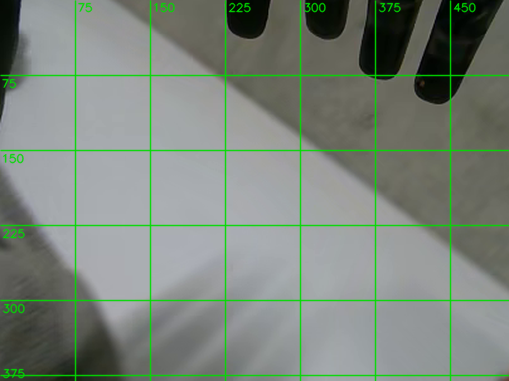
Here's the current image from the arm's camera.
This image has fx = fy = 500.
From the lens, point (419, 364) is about 0.387 meters away.
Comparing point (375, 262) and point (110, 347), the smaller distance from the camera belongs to point (110, 347).
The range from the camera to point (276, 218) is 0.465 meters.
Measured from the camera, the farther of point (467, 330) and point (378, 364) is point (467, 330).
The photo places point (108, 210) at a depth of 0.344 meters.
